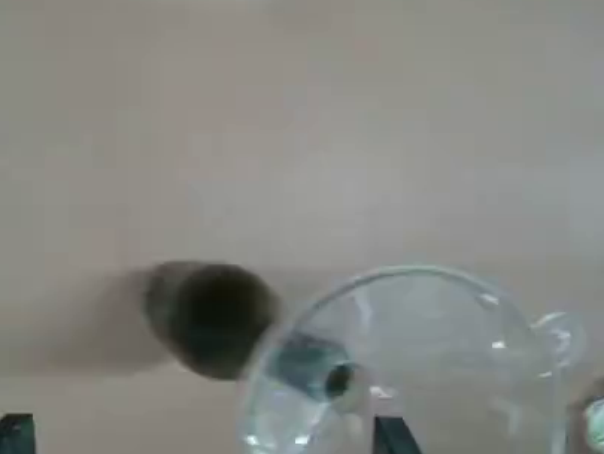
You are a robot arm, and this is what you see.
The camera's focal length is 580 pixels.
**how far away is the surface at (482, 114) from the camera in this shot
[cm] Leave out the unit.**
65.9

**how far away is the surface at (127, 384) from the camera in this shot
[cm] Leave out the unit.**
51.1

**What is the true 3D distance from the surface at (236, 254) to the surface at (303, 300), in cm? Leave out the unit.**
8.3

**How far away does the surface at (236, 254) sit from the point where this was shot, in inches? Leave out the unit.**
21.7

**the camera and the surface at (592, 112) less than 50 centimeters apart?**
no

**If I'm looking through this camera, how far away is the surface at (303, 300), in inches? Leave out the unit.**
22.7

